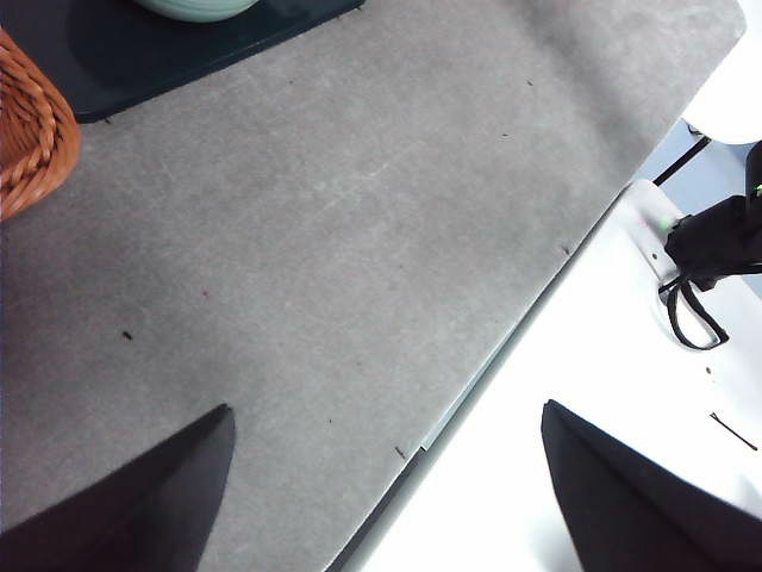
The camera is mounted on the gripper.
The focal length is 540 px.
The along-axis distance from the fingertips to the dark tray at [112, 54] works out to 23 centimetres.
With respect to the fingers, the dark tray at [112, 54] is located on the left.
